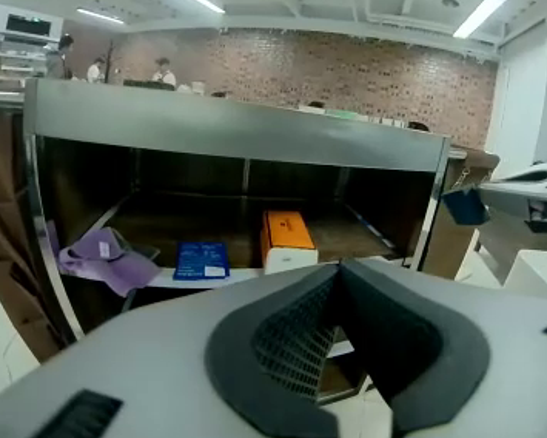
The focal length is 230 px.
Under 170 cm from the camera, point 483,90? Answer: no
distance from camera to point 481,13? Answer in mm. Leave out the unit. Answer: 1086
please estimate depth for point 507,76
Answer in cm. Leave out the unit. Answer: 180.9
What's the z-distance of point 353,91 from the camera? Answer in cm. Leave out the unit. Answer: 307.6
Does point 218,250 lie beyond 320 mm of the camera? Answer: yes
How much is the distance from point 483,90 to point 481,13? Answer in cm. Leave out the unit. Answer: 169.8
